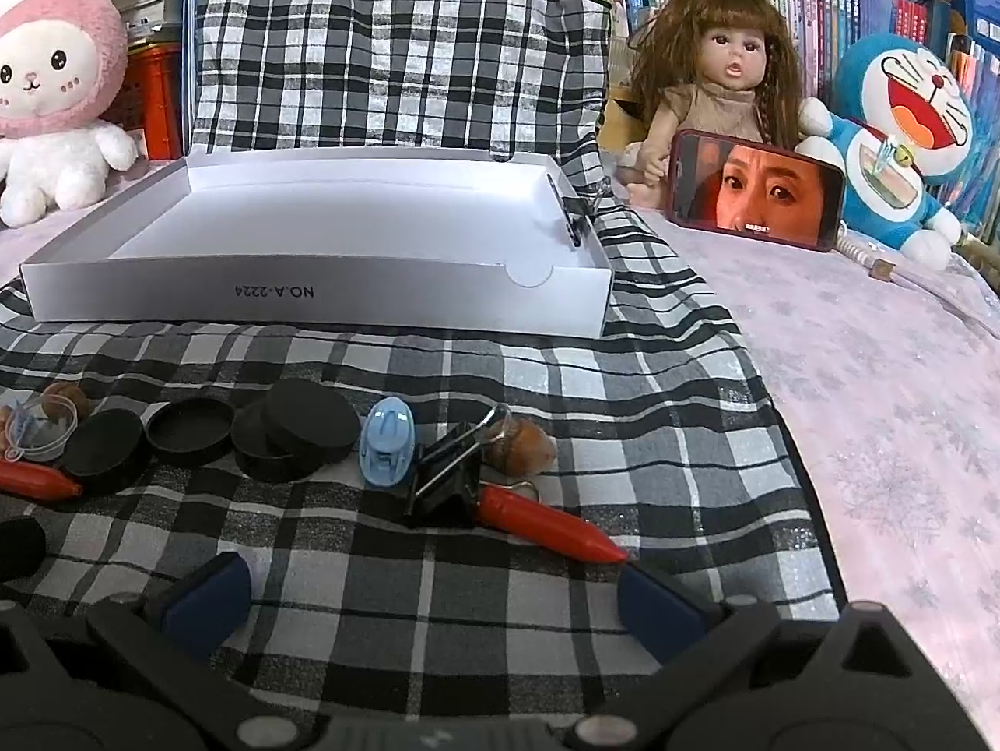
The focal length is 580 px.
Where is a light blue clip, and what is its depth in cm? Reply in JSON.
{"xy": [388, 442], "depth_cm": 18.4}
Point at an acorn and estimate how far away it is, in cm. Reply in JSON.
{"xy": [522, 445], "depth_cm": 18.3}
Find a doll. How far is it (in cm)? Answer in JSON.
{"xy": [719, 70], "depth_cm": 39.0}
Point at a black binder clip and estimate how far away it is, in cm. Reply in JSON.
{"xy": [446, 484], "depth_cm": 17.2}
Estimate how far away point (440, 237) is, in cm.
33.8
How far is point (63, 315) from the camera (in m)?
0.260
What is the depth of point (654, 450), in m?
0.196
